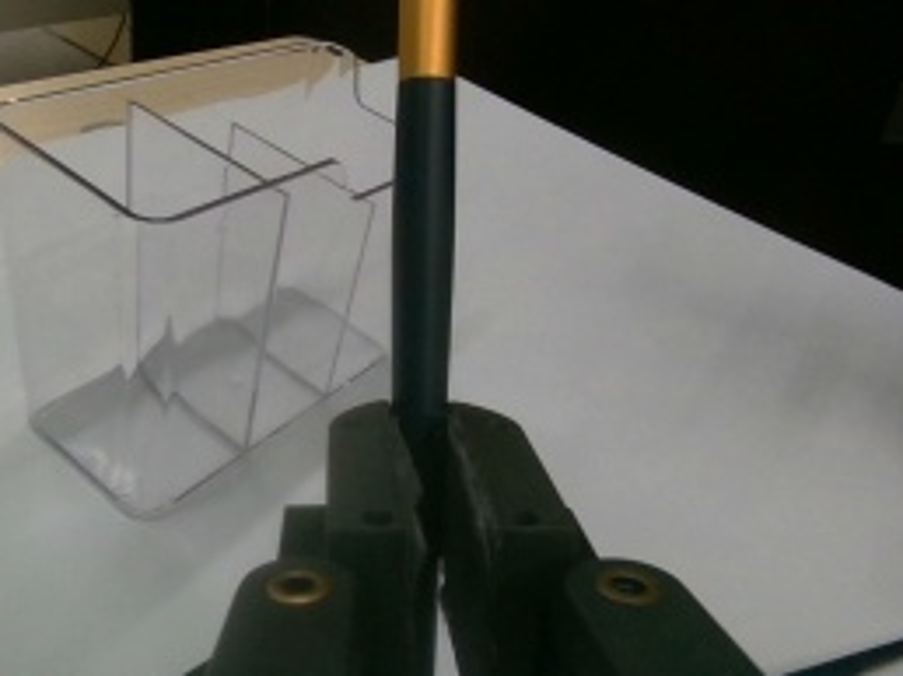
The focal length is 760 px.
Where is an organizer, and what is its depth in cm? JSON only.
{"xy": [194, 180], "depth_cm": 20.5}
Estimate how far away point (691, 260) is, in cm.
41.7
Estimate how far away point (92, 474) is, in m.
0.228
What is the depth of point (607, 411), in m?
0.306
